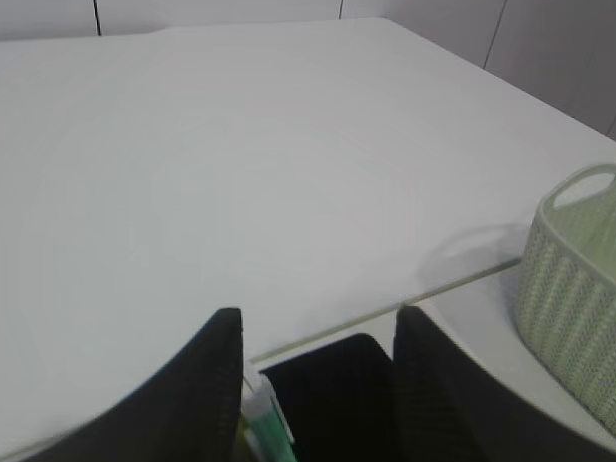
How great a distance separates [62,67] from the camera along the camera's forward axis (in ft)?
1.970

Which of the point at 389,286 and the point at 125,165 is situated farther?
the point at 125,165

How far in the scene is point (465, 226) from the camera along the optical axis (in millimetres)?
432

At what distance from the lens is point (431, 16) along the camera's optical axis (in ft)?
3.130

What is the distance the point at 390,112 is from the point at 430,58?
0.718ft

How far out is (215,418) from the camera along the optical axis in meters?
0.092

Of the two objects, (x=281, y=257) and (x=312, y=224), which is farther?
(x=312, y=224)

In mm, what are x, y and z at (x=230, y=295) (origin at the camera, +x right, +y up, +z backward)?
(-54, -45, -345)

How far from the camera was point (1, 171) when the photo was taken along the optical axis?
1.408 ft

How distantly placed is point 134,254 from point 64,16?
1.556 feet

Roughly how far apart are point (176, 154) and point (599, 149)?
47.2 centimetres

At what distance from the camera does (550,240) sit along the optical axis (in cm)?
27.9

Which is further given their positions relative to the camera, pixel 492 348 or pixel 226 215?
pixel 226 215

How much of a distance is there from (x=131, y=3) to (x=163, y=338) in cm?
56.9

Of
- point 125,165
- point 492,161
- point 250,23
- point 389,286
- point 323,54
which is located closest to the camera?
point 389,286

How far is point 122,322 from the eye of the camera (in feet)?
1.050

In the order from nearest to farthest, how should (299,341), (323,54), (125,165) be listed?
(299,341) < (125,165) < (323,54)

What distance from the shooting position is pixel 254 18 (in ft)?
2.605

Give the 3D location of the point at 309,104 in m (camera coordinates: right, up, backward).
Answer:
(0.001, 0.152, -0.589)

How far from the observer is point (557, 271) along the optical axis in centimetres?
27.9

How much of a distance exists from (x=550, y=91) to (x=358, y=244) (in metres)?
1.131

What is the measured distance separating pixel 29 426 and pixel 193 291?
4.76 inches

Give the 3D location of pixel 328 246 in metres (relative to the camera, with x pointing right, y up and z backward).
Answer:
(0.016, -0.012, -0.395)
